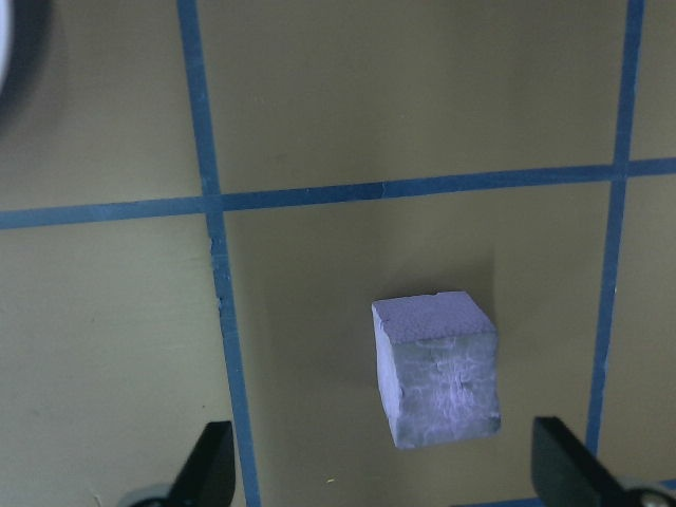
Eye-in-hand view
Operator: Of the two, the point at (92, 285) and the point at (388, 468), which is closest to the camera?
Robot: Going with the point at (92, 285).
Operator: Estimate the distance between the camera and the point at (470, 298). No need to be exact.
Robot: 27 cm or so.
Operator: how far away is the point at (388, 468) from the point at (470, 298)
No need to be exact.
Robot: Somewhere around 12 cm.
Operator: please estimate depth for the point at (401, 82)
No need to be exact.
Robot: Around 24 cm.
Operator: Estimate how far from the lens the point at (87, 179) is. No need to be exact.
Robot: It's 24 cm away.
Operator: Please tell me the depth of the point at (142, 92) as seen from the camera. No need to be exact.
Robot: About 23 cm.
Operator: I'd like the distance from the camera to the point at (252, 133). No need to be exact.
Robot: Depth: 24 cm.
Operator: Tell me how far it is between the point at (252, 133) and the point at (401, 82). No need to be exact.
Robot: Around 8 cm.
